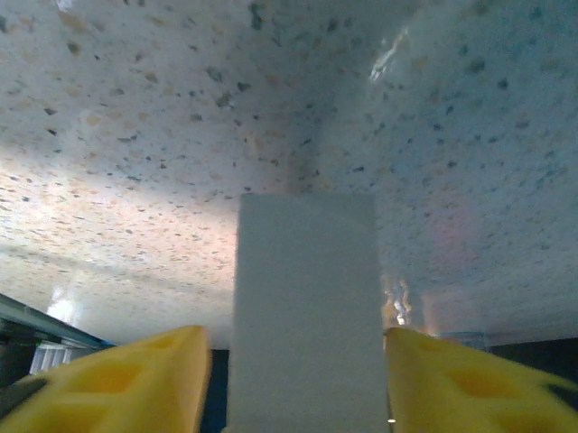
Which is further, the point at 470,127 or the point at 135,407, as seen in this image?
the point at 470,127

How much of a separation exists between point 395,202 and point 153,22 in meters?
0.092

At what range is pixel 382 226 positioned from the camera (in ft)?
0.468

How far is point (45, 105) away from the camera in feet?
0.261

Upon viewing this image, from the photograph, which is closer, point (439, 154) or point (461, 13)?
point (461, 13)

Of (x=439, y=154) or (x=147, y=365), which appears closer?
(x=147, y=365)

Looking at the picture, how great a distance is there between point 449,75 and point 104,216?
12.5 cm

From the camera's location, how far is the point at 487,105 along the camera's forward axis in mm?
79

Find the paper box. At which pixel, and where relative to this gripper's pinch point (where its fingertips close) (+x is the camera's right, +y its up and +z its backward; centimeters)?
(305, 307), offset (0.3, 1.3, 1.0)

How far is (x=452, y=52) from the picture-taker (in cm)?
6.6

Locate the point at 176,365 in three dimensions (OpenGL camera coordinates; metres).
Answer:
(-0.023, -0.030, -0.071)

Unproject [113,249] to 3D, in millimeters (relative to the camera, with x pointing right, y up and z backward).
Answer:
(-85, -16, -169)

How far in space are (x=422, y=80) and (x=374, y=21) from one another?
19mm

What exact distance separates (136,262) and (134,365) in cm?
12.7

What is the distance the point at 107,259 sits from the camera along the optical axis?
0.182m

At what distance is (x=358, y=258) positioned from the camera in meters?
0.086

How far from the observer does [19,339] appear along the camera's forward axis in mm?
463

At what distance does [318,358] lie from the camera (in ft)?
0.263
